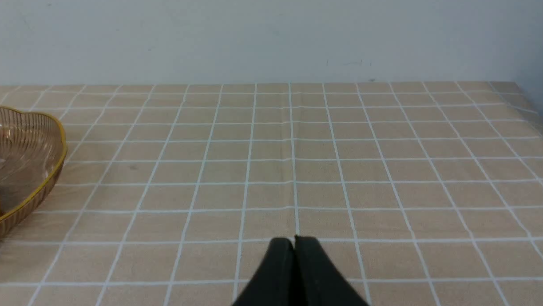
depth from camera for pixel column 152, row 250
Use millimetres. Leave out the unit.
320

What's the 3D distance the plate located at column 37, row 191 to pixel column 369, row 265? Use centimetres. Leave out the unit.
26.6

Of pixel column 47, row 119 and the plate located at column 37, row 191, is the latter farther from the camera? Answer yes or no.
no

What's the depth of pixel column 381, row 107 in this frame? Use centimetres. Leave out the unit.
51.4

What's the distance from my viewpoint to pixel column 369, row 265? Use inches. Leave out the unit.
12.0

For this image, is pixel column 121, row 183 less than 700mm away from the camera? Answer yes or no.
yes

